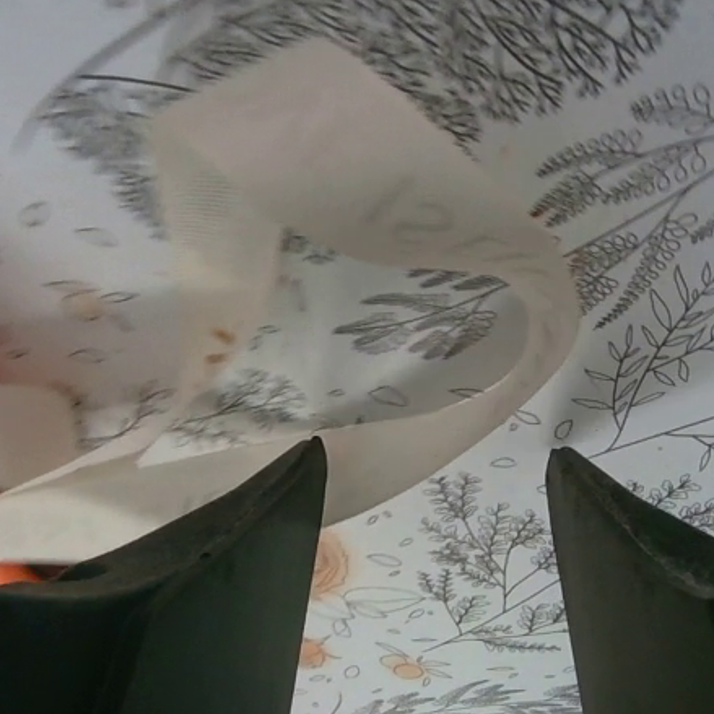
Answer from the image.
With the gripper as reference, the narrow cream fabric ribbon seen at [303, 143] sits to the left.
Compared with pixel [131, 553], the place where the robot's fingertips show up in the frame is higher.
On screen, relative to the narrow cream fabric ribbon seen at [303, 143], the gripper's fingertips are lower.
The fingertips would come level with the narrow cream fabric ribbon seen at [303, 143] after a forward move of 2.1 cm.
